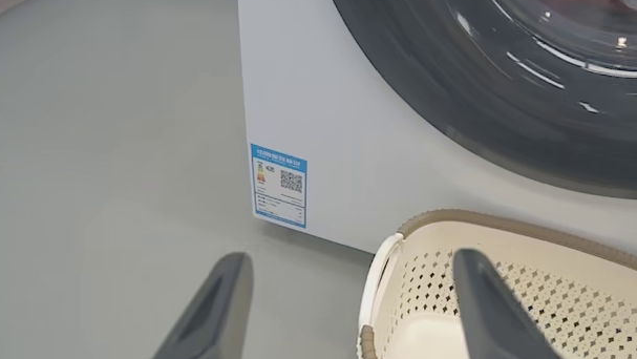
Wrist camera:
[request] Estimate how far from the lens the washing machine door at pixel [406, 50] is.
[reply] 40.4 centimetres.
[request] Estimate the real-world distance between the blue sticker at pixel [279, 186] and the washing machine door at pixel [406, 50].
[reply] I'd say 23.6 centimetres.
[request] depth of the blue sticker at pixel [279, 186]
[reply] 58.2 centimetres.
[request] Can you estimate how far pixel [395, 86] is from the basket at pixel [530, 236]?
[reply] Straight line: 19.7 centimetres.
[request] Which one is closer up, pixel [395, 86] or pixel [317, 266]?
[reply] I'd say pixel [395, 86].
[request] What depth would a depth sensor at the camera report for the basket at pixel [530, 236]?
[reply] Close to 47.8 centimetres.
